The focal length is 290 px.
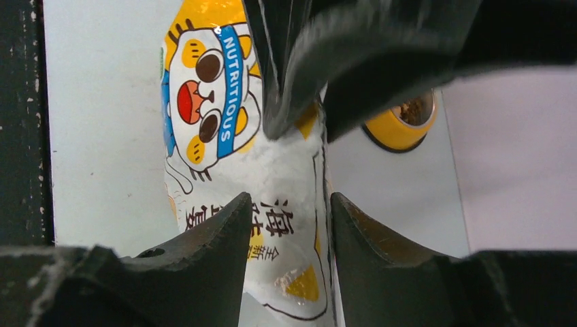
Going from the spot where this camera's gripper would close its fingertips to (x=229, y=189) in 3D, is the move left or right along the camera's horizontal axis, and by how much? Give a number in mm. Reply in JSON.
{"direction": "left", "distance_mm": 43}

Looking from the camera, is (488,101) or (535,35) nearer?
(535,35)

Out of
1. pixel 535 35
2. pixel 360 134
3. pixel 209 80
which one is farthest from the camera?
pixel 360 134

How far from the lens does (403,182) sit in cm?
55.9

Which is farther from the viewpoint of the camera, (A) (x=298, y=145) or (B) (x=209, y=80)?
(B) (x=209, y=80)

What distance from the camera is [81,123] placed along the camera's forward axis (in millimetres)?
325

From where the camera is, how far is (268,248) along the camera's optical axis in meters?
0.187

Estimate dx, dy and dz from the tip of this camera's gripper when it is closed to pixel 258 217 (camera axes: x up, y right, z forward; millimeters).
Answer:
(-17, -21, 42)

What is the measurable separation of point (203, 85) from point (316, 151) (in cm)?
11.4

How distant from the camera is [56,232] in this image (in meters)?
0.301

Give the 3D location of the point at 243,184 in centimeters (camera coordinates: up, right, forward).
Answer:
(-1.4, -3.2, 19.7)

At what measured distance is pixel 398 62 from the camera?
0.114m

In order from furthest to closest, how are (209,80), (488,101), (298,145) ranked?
(488,101) > (209,80) > (298,145)

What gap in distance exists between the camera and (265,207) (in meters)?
0.187

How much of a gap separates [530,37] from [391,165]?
1.615ft

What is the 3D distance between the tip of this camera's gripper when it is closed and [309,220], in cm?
3.1

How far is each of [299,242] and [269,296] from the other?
0.040 m

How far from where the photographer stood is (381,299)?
0.064 m

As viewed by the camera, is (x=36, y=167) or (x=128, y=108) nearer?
(x=36, y=167)

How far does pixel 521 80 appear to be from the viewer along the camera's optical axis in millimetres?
547

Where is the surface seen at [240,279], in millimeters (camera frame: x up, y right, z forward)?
(-46, -20, 117)

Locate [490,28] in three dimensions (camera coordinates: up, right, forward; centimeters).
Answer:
(3.9, 5.7, 8.3)

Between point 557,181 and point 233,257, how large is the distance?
0.633 m

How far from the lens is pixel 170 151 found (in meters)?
0.246

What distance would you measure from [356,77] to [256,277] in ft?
0.442

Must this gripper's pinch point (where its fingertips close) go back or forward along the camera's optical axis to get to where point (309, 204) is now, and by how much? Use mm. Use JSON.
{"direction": "forward", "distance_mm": 23}
